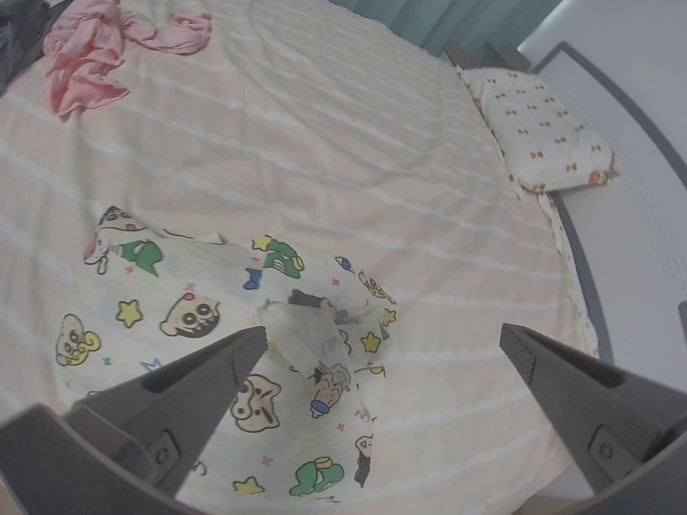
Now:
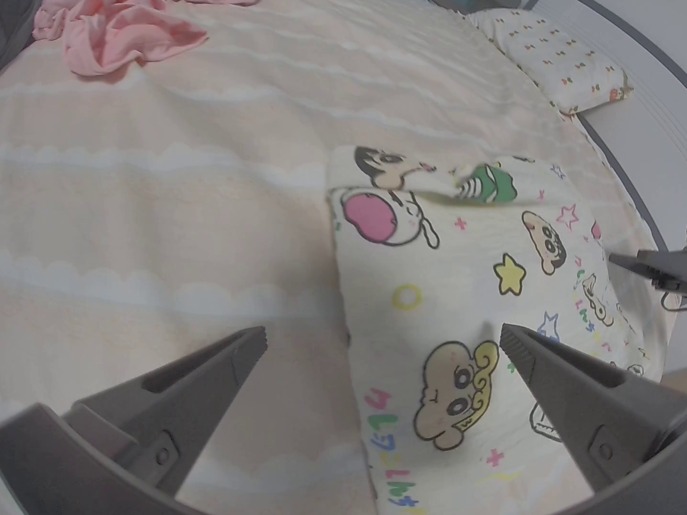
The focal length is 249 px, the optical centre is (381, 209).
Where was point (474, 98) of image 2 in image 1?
[345, 165]
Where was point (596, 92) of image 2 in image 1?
[571, 171]
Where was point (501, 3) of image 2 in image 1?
[508, 63]
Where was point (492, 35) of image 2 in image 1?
[478, 95]
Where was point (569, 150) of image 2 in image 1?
[486, 234]
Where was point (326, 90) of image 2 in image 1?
[169, 151]
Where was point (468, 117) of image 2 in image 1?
[307, 185]
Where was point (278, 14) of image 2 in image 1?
[201, 68]
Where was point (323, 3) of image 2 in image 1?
[259, 54]
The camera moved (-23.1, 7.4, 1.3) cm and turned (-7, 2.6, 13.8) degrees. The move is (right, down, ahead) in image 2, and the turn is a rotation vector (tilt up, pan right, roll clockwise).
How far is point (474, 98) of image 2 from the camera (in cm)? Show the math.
Same point in image 1: (345, 165)
Lens distortion: too large to triangulate
Estimated depth ≈ 34.3 cm
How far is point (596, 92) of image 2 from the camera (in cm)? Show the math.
Same point in image 1: (571, 171)
Lens distortion: too large to triangulate
Estimated depth ≈ 63.3 cm
